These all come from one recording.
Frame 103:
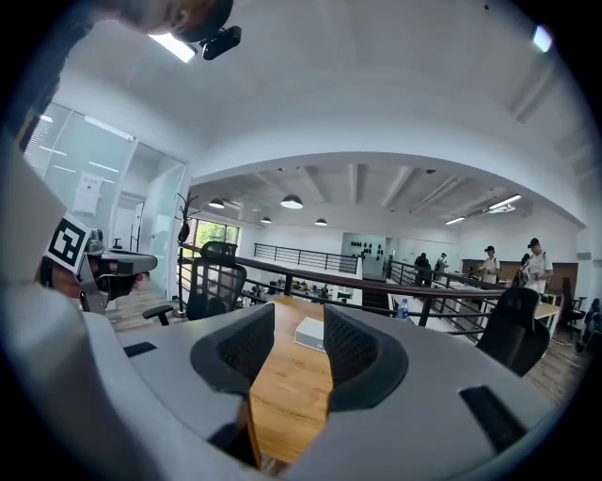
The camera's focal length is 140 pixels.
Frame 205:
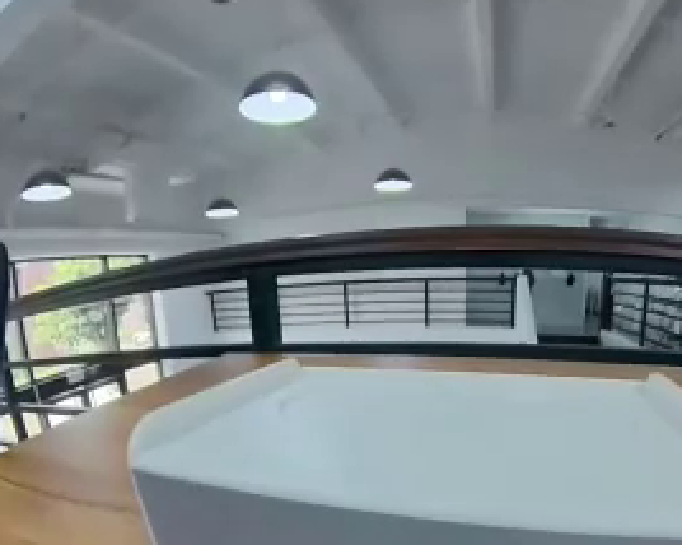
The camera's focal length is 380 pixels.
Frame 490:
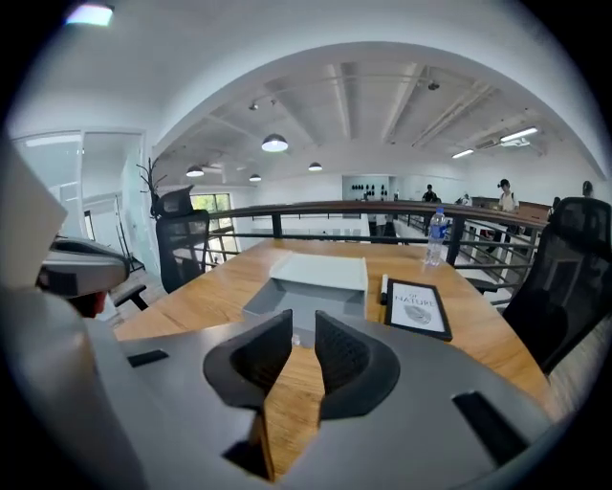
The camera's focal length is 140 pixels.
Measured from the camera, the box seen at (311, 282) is 0.33 m away.
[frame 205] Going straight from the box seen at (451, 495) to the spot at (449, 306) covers 6.17 m.
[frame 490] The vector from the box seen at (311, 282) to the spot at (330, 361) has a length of 0.26 m.
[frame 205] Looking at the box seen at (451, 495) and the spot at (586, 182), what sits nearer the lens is the box seen at (451, 495).
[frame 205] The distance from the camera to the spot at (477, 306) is 5.84 m.
